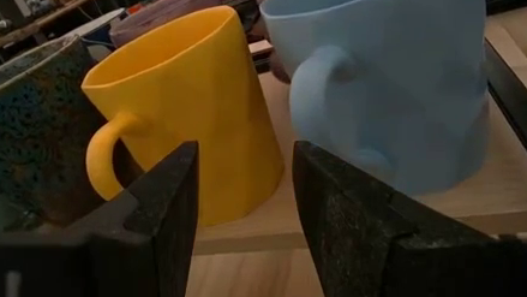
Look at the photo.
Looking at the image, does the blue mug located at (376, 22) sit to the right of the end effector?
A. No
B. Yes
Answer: B
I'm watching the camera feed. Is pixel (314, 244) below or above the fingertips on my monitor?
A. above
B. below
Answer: B
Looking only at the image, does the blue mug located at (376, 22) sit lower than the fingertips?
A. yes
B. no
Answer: B
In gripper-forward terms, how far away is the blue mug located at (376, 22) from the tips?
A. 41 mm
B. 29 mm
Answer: A
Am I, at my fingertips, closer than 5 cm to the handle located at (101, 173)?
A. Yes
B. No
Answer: B
